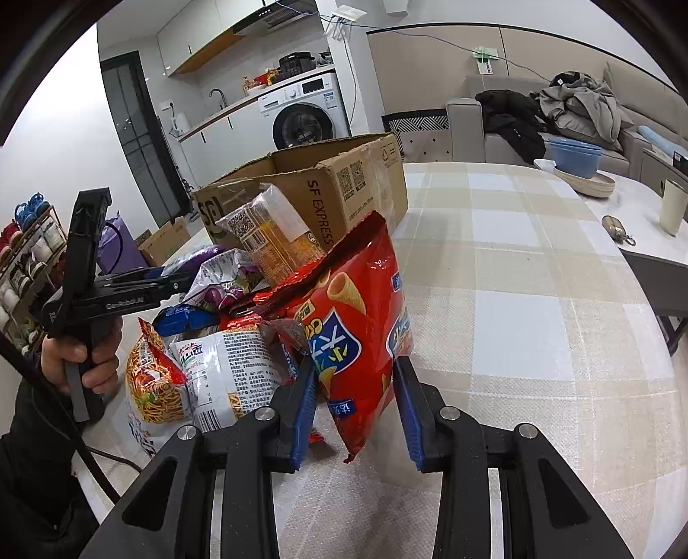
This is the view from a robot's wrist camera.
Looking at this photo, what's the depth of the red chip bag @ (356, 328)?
Maybe 92 mm.
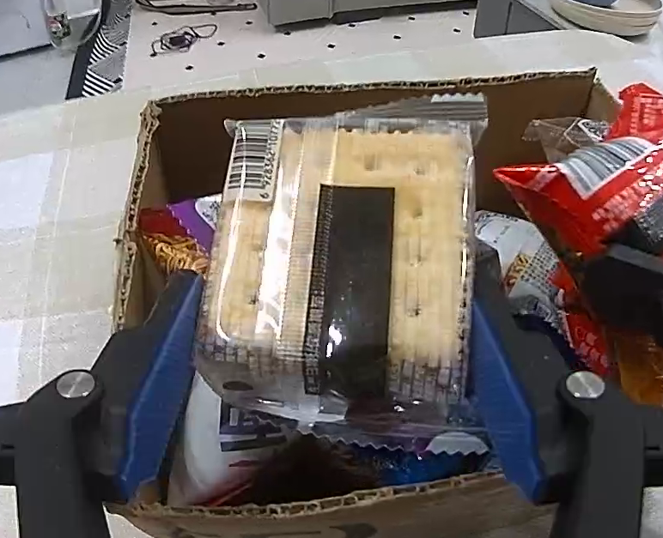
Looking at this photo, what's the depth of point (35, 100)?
Maybe 1471 mm.
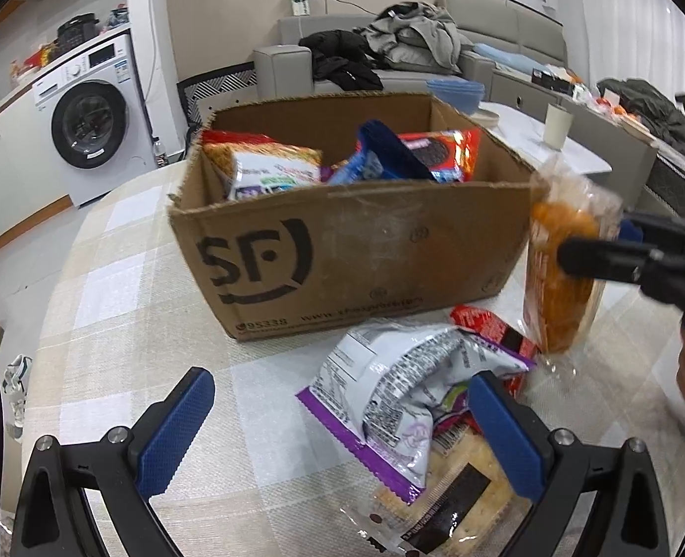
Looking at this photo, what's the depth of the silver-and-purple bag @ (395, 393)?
Maybe 142 mm.
